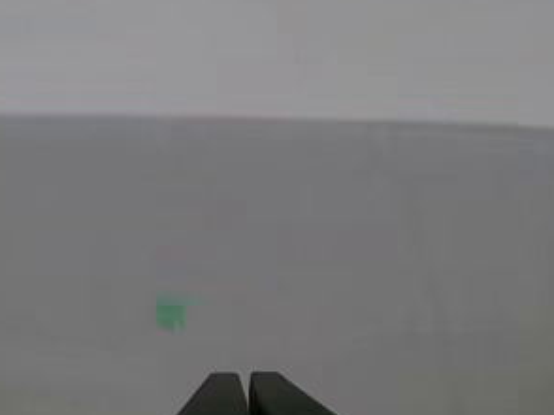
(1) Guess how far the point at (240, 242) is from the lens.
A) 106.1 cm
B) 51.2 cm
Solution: B
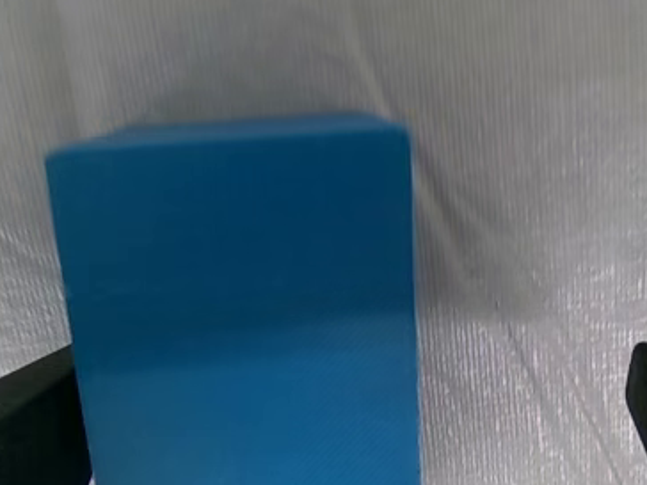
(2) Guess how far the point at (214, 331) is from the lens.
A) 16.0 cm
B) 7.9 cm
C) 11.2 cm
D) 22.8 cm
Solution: B
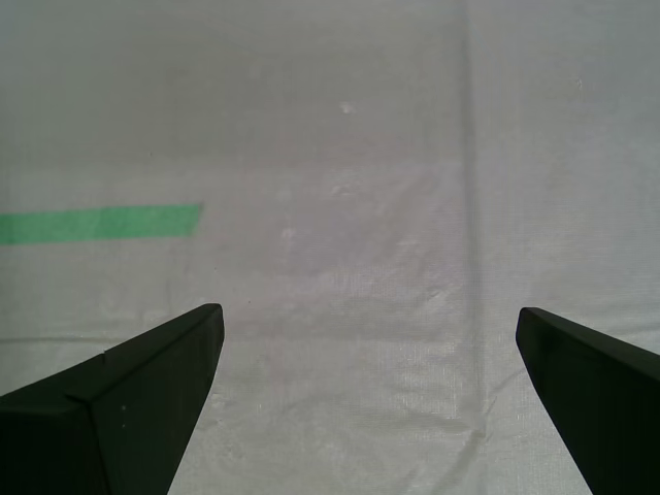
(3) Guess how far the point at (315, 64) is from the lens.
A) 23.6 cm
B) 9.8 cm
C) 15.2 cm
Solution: A
